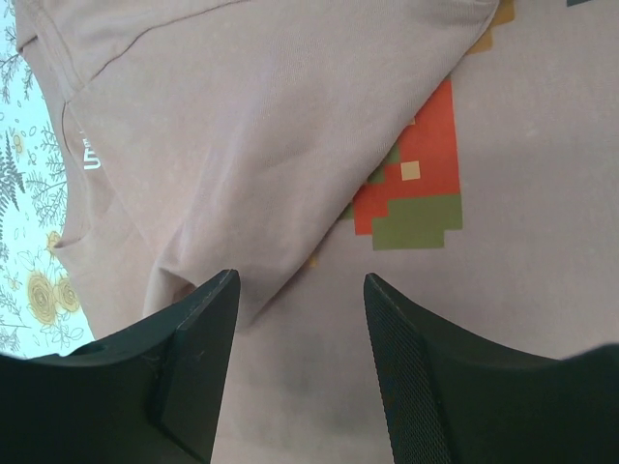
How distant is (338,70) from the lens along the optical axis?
149mm

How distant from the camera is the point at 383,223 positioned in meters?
0.157

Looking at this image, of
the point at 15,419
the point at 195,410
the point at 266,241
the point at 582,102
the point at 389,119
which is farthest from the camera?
the point at 266,241

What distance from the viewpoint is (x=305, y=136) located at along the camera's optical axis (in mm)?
154

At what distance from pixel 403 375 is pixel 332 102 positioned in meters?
0.105

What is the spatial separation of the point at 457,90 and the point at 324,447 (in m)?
0.174

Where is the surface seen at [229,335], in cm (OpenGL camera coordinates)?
(-2.6, -3.6, -13.6)

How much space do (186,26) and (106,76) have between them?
63 mm

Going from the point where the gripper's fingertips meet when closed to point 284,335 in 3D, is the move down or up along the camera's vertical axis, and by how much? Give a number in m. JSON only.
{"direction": "down", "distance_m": 0.032}

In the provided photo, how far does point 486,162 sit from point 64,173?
265 mm

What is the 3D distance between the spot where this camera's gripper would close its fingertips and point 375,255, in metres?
0.036

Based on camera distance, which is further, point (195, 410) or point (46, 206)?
point (46, 206)

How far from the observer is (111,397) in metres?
0.054

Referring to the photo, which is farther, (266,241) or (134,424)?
(266,241)

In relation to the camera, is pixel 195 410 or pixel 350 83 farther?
pixel 350 83

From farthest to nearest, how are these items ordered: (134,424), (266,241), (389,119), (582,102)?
(266,241) → (389,119) → (582,102) → (134,424)

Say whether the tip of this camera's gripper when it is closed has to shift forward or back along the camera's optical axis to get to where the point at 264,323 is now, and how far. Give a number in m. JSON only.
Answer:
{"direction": "forward", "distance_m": 0.046}

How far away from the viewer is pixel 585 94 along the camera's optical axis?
11.9 centimetres

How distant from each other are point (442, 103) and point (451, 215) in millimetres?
41

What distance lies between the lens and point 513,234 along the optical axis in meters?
0.135

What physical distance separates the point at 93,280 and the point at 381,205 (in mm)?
211

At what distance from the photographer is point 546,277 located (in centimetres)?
13.2

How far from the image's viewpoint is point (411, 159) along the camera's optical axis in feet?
0.482

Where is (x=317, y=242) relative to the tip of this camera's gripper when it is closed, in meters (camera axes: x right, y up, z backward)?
(0.008, 0.015, -0.016)

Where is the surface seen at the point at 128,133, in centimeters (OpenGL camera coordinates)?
(-10.0, 5.9, -21.7)

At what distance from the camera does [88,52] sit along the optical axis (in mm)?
224

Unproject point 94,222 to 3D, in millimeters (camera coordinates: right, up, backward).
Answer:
(-136, 8, -247)
